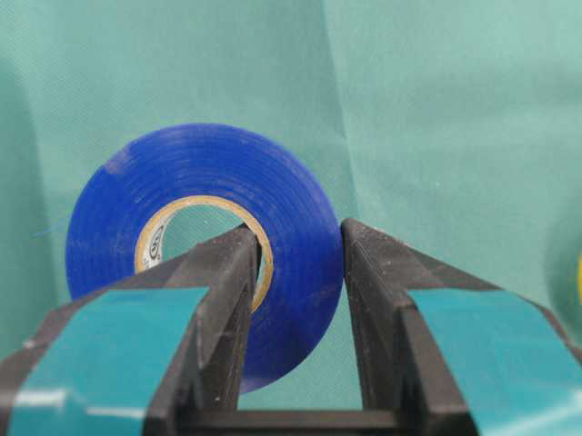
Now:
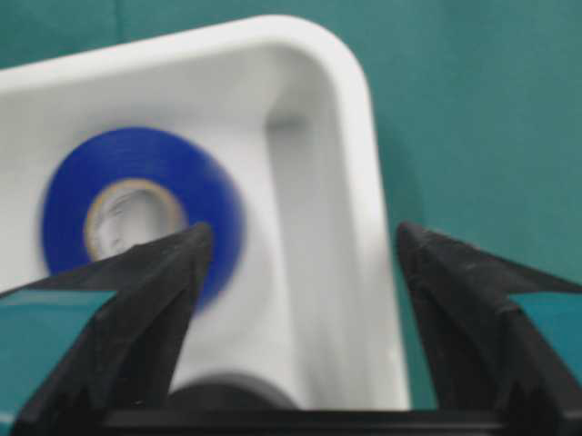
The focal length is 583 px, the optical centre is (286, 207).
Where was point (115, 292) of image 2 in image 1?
on the gripper
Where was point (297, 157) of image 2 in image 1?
out of view
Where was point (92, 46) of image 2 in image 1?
out of view
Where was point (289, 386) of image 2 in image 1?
out of view
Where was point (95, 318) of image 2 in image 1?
on the gripper
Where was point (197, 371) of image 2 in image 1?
out of view
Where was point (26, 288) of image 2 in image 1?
on the gripper
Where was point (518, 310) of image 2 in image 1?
on the gripper
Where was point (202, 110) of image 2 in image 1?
out of view
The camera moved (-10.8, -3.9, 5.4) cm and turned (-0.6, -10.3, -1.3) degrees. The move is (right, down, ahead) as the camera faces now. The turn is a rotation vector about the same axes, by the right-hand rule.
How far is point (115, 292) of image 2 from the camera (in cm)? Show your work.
In image 1: it moves with the camera, so can't triangulate
Estimated depth ≈ 10.7 cm
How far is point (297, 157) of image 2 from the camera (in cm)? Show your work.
In image 1: out of view, so can't triangulate
Estimated depth ≈ 22.2 cm
